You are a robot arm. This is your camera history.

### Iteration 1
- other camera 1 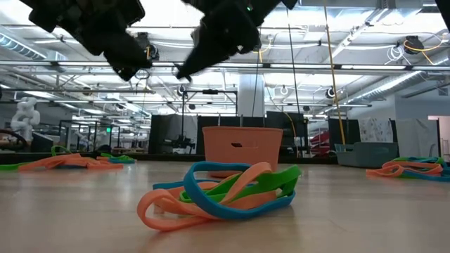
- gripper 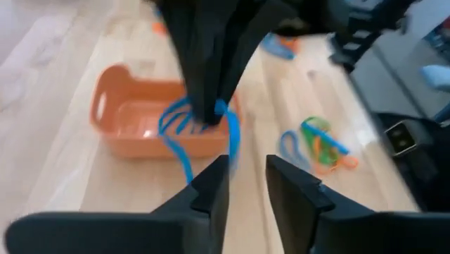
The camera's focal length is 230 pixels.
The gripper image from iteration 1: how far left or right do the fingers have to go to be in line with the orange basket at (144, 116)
4.6 inches to the left

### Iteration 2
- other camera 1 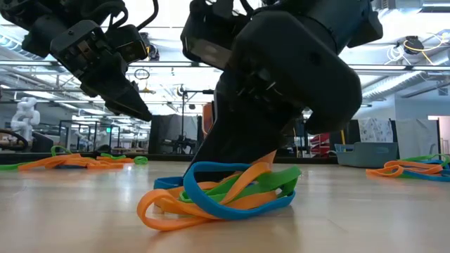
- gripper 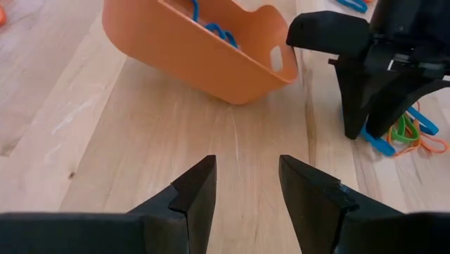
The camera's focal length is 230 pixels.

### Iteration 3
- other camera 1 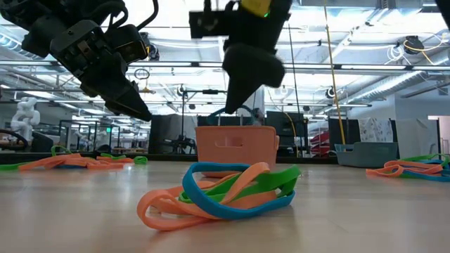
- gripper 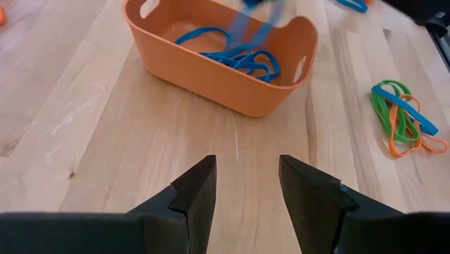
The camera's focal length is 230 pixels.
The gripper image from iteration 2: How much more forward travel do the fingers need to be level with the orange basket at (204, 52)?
2.7 inches
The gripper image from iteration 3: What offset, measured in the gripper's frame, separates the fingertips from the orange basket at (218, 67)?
0.6 inches to the left / 1.6 inches up / 2.9 inches forward
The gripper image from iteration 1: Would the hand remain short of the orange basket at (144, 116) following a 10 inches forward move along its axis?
no
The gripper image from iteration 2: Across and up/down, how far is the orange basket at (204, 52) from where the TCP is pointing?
1.0 inches to the left / 2.0 inches up
